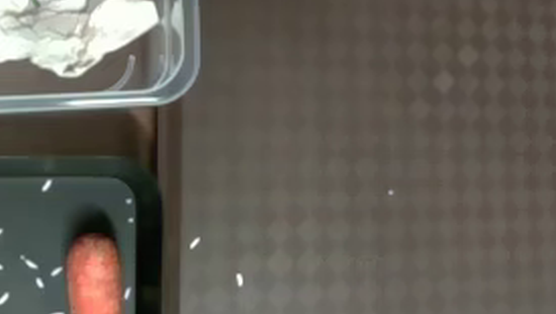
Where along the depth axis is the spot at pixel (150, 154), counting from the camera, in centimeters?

35.9 cm.

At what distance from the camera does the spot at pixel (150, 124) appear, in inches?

14.1 in.

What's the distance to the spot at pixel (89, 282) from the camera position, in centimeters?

32.3 cm.

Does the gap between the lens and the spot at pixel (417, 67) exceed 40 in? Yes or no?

No.

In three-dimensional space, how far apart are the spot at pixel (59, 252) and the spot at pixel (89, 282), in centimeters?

3.1 cm.

